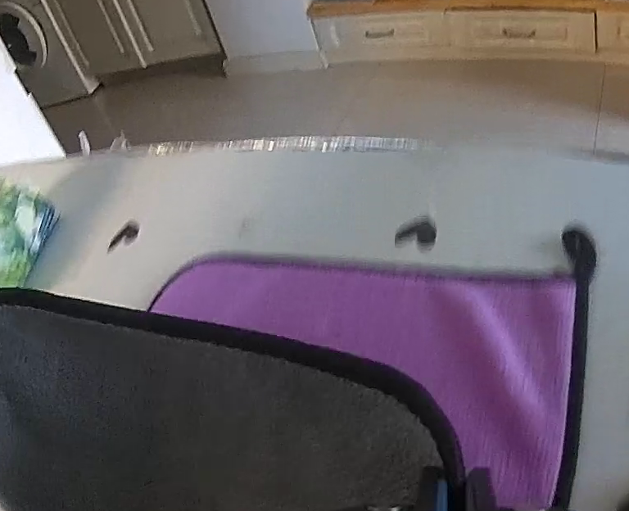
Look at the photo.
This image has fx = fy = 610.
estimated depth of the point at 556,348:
12 inches
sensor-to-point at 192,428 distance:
7 inches
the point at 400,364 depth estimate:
13 inches
